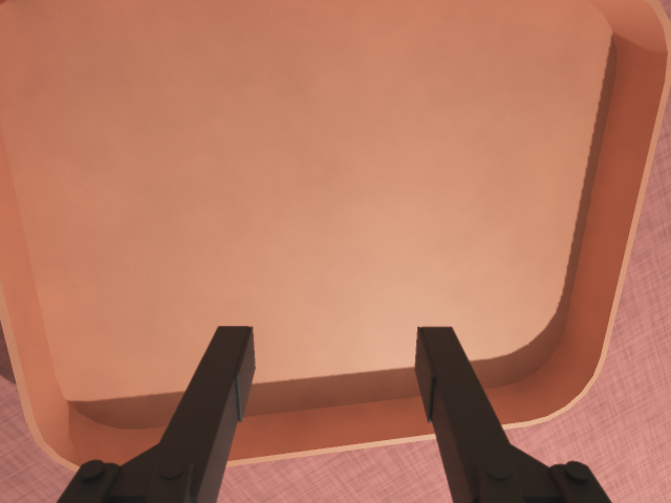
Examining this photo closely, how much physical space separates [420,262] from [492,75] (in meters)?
0.099

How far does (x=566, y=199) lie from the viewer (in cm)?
28.1

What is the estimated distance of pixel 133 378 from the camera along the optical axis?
268mm

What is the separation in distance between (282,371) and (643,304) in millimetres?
225

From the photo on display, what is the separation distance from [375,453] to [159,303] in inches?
6.45

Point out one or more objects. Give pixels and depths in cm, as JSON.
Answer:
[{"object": "tray", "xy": [316, 206], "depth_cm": 25.4}]

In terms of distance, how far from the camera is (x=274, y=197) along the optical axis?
248mm

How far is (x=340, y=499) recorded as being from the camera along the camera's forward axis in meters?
0.331

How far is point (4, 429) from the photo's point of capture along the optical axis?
268 mm

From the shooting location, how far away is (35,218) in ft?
0.756

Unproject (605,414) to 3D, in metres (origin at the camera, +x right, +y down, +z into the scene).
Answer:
(0.182, 0.110, 0.351)

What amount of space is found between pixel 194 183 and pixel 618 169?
209 millimetres

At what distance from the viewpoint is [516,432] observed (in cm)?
34.1

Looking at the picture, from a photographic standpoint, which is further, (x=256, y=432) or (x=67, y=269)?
(x=256, y=432)

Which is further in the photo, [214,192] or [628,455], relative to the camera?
[628,455]

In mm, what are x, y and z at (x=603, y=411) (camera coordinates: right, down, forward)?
(180, 107, 350)

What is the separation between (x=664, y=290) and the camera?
0.322 m

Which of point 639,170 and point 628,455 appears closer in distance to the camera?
point 639,170
